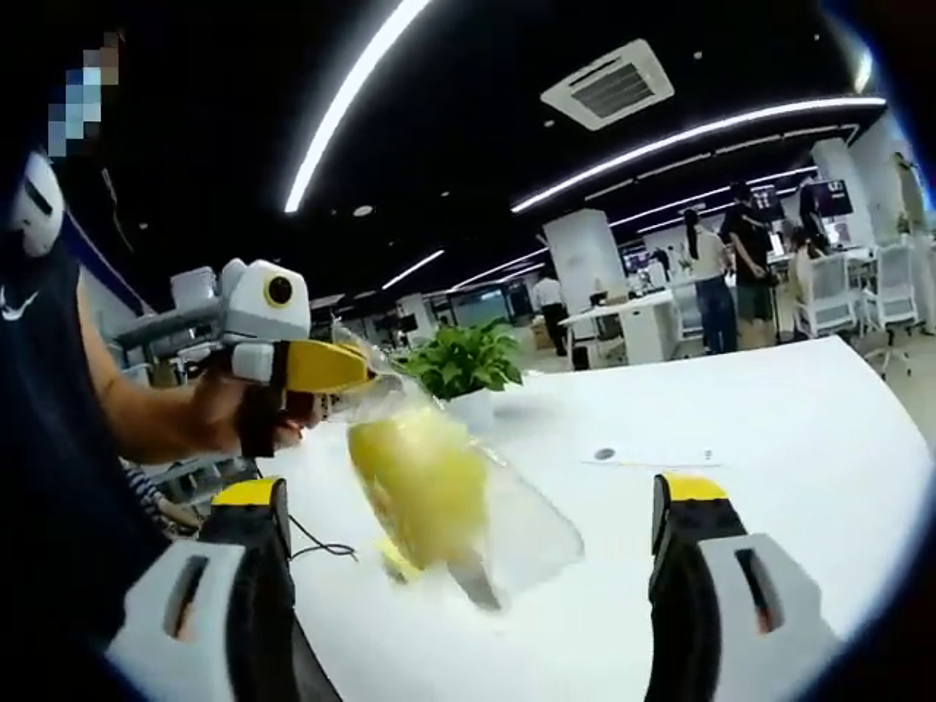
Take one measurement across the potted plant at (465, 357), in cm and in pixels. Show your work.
Actual size ≈ 23.7 cm
Endpoints: (437, 332), (501, 390)
Apparent size = √((501 - 437)² + (390 - 332)²) = 86 px
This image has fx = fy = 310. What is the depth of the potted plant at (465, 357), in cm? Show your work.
Depth = focal length × actual size / apparent size = 310 × 23.7 / 86 = 85.4 cm
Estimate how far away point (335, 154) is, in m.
2.123
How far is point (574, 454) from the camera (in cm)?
58.7
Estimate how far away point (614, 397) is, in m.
0.809
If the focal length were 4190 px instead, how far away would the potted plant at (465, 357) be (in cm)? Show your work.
Depth = focal length × actual size / apparent size = 4190 × 23.7 / 86 = 1154.7 cm
